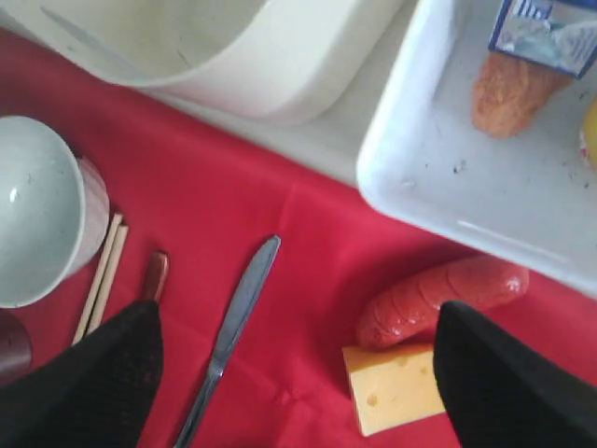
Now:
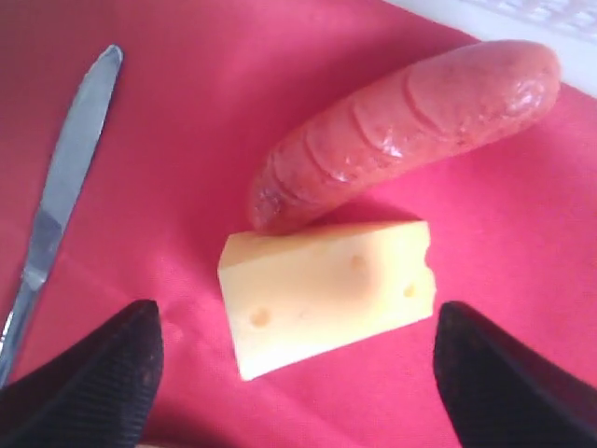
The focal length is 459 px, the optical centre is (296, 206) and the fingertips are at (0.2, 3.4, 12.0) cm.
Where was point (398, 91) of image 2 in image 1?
[443, 278]
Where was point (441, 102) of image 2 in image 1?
[466, 287]
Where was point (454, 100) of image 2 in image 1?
[473, 286]
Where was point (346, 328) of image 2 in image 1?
[420, 408]
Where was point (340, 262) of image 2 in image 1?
[415, 370]
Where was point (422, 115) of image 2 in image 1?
[457, 292]
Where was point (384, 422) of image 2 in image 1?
out of view
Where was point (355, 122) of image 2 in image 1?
[420, 293]
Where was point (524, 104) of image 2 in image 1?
[510, 290]
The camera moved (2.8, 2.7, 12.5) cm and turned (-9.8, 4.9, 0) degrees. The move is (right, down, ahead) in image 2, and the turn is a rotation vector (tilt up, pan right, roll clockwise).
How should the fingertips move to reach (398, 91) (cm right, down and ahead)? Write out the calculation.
Match in image 1: (443, 278)
Lens distortion: small
Without the rotation = (443, 278) rotated by (9.8, -4.9, 0) degrees = (399, 198)
Disparity in y = 198 - 91 = 107 px
Pixels from centre = 198 - 206 = -8 px
Depth = (focal length · move down - pixels from centre · move ahead) / disparity = (459 · 2.7 - (-8) · 12.5) / 107 = (1239.3 - (-100)) / 107 = 1339.3 / 107 = 12.5 cm
Right of the camera = (x - centre x) · depth / focal length = (398 - 296) · 12.5 / 459 = 2.8 cm
Down from the camera = (y - centre y) · depth / focal length = (91 - 206) · 12.5 / 459 = -3.1 cm
Offset = (right, down, depth) - fingertips = (2.8, -3.1, 12.5) - (0.2, 3.4, 12.0) = (2.6, -6.5, 0.5) cm
Between the fingers? no
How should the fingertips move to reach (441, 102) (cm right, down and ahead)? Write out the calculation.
Match in image 1: (466, 287)
Lens distortion: small
Without the rotation = (466, 287) rotated by (9.8, -4.9, 0) degrees = (420, 207)
Disparity in y = 207 - 102 = 105 px
Pixels from centre = 207 - 206 = 1 px
Depth = (focal length · move down - pixels from centre · move ahead) / disparity = (459 · 2.7 - 1 · 12.5) / 105 = (1239.3 - 12.5) / 105 = 1226.8 / 105 = 11.7 cm
Right of the camera = (x - centre x) · depth / focal length = (441 - 296) · 11.7 / 459 = 3.7 cm
Down from the camera = (y - centre y) · depth / focal length = (102 - 206) · 11.7 / 459 = -2.7 cm
Offset = (right, down, depth) - fingertips = (3.7, -2.7, 11.7) - (0.2, 3.4, 12.0) = (3.5, -6.1, -0.3) cm
Between the fingers? no
